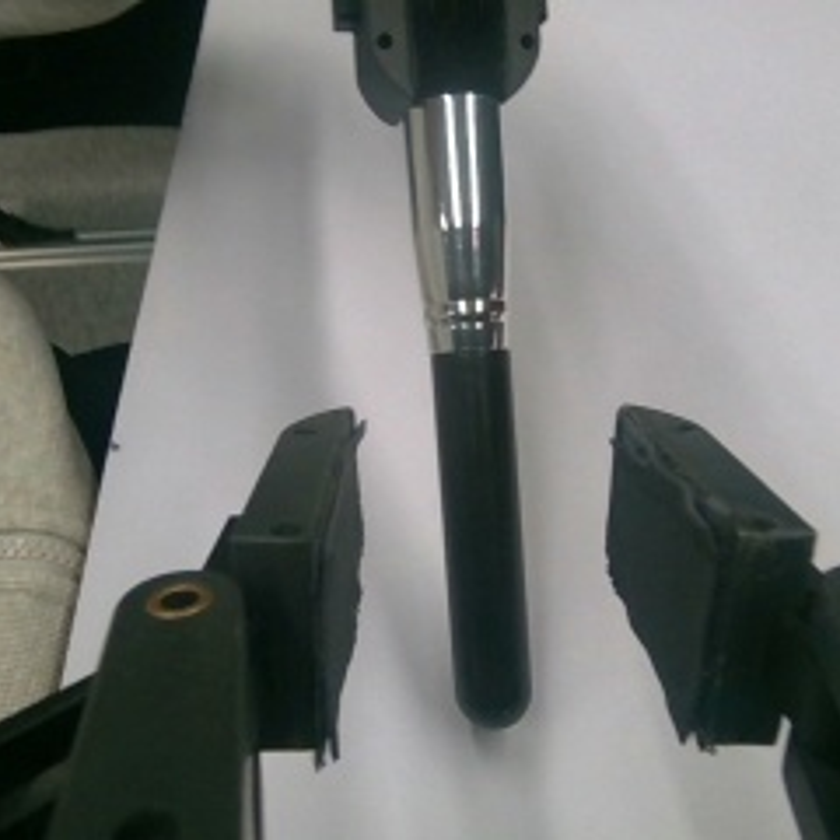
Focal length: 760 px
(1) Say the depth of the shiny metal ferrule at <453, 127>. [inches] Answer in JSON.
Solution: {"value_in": 5.9}
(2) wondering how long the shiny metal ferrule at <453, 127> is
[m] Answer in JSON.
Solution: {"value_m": 0.049}
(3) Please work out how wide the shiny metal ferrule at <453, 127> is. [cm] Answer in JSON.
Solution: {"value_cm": 1.8}
